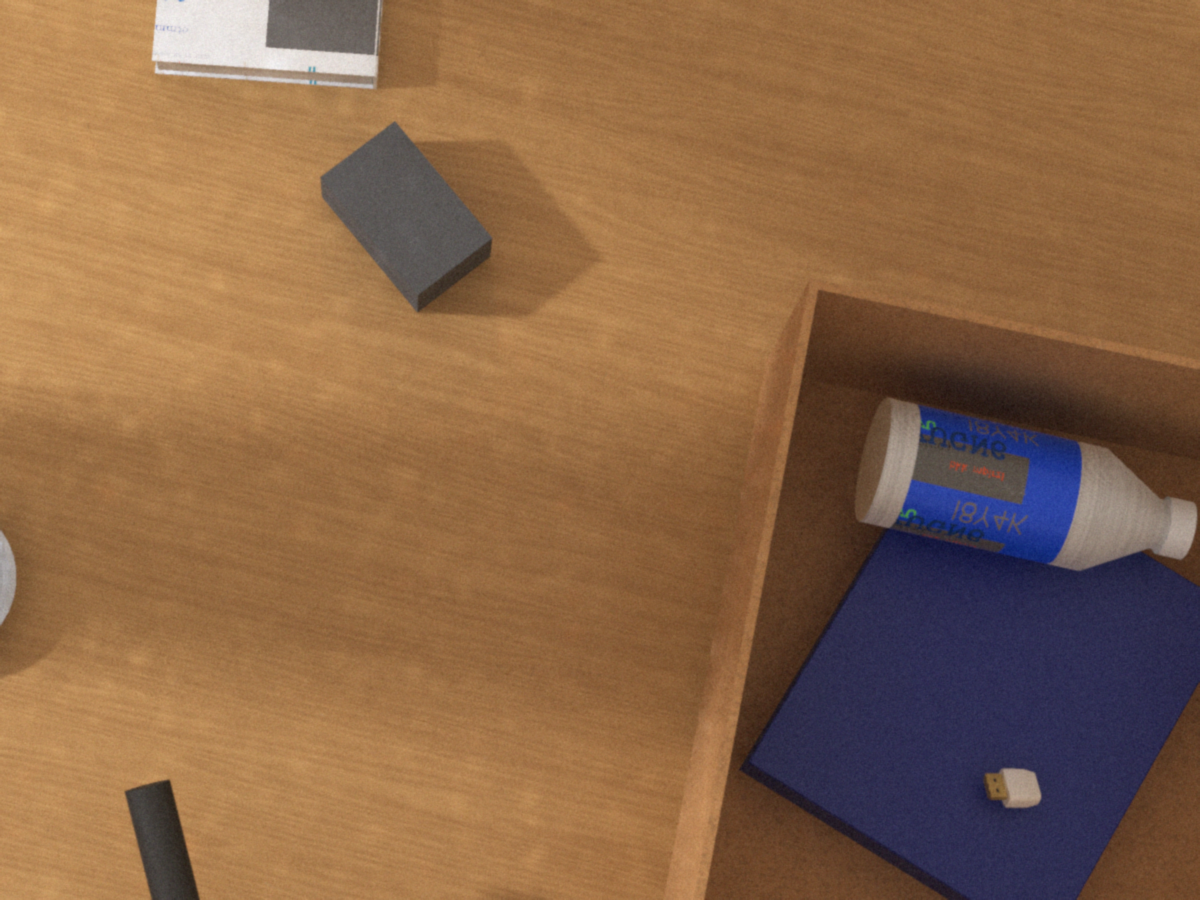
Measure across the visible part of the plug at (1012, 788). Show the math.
Physical span ≈ 2.7 cm
Edge pixels: (985, 788), (1038, 788)
Apparent span = 1038 − 985 = 53 px
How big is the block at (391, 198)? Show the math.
Physical span ≈ 8.7 cm
Edge pixels: (353, 152), (458, 279)
Apparent span = √((458 − 353)² + (279 − 152)²) = 165 px
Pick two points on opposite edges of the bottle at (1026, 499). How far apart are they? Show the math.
Physical span ≈ 6.3 cm
Edge pixels: (1014, 556), (1042, 433)
Apparent span = √((1042 − 1014)² + (556 − 433)²) = 126 px
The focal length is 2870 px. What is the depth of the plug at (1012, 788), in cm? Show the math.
Distance from the camera = focal length × physical span / apparent span = 2870 × 2.7 / 53 = 146.2 cm
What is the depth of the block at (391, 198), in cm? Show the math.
Distance from the camera = focal length × physical span / apparent span = 2870 × 8.7 / 165 = 151.3 cm
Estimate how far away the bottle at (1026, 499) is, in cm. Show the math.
Distance from the camera = focal length × physical span / apparent span = 2870 × 6.3 / 126 = 143.5 cm
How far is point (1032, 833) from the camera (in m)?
1.459
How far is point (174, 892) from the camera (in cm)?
135.0
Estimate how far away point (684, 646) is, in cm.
150.9
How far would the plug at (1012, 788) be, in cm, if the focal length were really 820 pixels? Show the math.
Distance from the camera = focal length × physical span / apparent span = 820 × 2.7 / 53 = 41.8 cm
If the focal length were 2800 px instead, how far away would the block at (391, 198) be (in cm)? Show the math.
Distance from the camera = focal length × physical span / apparent span = 2800 × 8.7 / 165 = 147.6 cm
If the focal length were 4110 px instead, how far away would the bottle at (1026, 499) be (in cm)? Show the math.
Distance from the camera = focal length × physical span / apparent span = 4110 × 6.3 / 126 = 205.5 cm
